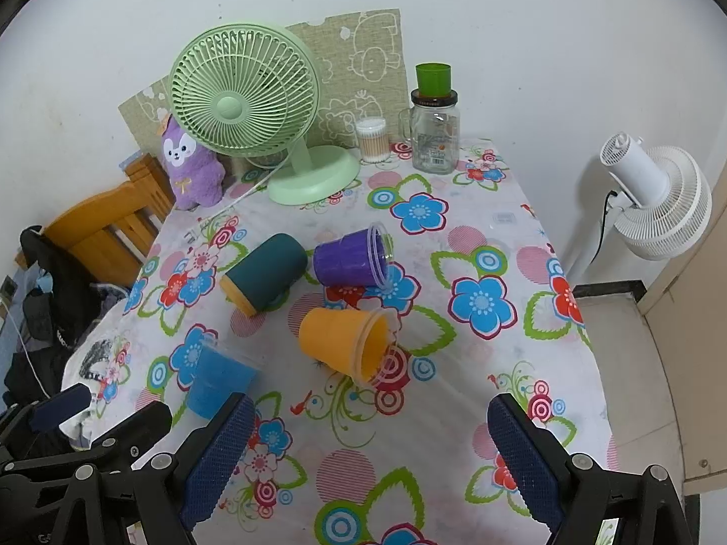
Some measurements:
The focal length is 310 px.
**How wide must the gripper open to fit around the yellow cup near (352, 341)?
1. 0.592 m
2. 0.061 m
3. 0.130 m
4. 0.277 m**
2. 0.061 m

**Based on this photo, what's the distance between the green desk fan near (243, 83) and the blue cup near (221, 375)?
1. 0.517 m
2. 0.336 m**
2. 0.336 m

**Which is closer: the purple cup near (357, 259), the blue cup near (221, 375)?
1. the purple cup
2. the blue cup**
2. the blue cup

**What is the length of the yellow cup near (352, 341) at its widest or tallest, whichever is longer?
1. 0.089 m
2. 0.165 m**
1. 0.089 m

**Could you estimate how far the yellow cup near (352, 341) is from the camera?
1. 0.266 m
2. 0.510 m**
1. 0.266 m

